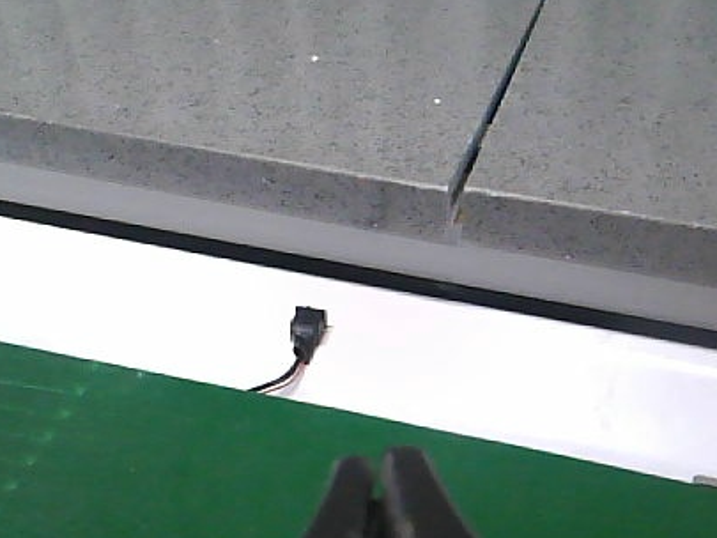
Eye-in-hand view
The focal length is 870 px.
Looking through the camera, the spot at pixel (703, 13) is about 74.2 cm away.
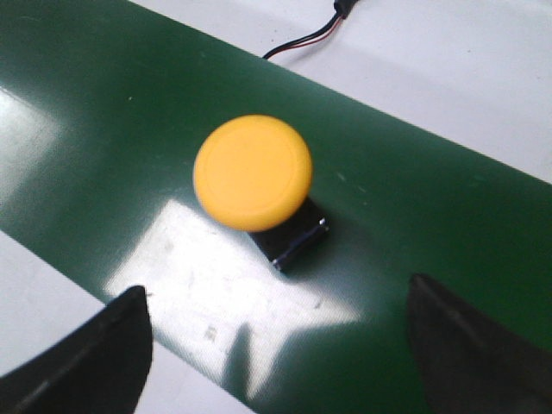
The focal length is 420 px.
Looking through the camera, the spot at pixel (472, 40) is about 29.8 cm away.
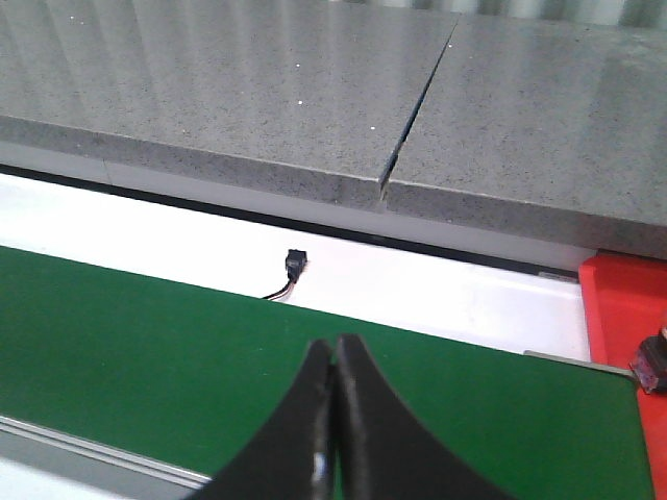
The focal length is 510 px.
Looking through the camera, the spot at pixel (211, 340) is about 39.7 cm away.
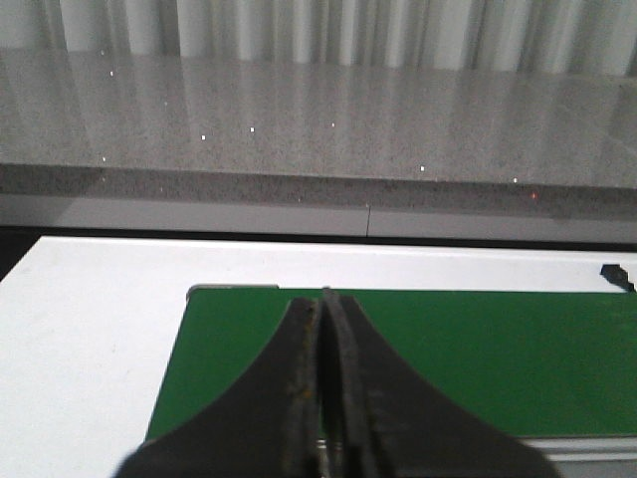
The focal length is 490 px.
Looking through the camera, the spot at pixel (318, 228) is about 63.0 cm away.
